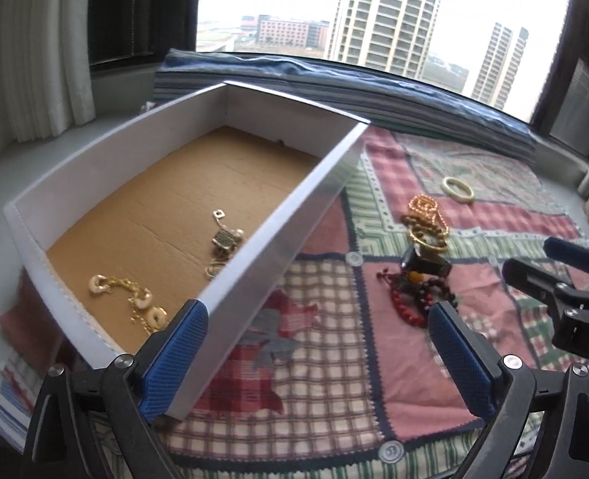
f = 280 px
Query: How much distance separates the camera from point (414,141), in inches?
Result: approximately 23.4 in
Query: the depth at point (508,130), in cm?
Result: approximately 60.1 cm
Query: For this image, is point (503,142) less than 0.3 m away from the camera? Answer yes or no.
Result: no
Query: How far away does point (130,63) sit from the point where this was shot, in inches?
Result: approximately 22.8 in
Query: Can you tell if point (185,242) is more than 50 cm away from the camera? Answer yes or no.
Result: no
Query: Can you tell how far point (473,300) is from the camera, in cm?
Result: approximately 30.0 cm
